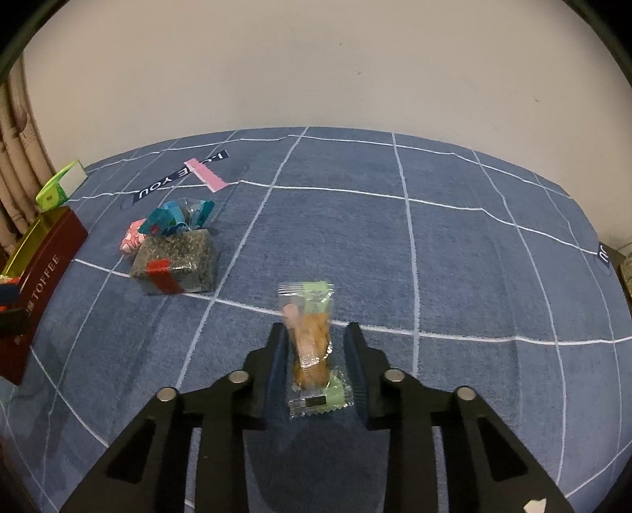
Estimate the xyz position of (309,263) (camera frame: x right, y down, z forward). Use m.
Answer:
(-0.003, -0.003, 0.162)

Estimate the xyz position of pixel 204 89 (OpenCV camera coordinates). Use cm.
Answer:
(-18.3, -29.8, 29.5)

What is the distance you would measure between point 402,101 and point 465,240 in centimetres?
23.0

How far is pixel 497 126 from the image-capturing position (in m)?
0.238

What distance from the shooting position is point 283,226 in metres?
0.186

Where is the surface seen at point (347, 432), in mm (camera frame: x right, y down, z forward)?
(16, 79, 96)

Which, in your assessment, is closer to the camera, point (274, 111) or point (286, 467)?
point (286, 467)

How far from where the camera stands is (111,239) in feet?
0.649

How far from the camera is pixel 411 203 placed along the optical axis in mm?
198

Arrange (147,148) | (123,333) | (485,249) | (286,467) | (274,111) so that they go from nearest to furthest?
1. (286,467)
2. (123,333)
3. (485,249)
4. (274,111)
5. (147,148)

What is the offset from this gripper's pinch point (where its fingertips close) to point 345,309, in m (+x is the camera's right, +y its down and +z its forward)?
(0.017, -0.012, 0.009)

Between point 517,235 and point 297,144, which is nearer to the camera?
point 517,235

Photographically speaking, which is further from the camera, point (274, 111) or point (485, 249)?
point (274, 111)

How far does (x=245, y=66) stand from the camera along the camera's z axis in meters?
0.261

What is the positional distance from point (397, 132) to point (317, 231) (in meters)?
0.241

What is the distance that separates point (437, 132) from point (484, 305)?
0.277 meters

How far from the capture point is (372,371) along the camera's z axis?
80mm

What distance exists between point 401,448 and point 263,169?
0.855 ft

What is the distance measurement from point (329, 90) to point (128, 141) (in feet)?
1.536

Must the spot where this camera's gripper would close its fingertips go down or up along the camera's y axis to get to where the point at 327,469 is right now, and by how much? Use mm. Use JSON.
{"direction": "down", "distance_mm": 57}

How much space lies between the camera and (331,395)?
10.2 centimetres

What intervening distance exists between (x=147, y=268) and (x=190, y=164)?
0.212m

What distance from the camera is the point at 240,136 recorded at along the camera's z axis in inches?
12.61

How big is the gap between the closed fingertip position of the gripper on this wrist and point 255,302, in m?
0.043

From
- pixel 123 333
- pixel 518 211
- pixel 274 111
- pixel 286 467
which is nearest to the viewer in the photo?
pixel 286 467

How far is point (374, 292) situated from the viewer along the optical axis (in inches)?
5.71

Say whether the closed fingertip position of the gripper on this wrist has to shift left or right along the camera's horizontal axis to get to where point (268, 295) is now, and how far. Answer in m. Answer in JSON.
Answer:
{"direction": "left", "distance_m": 0.029}
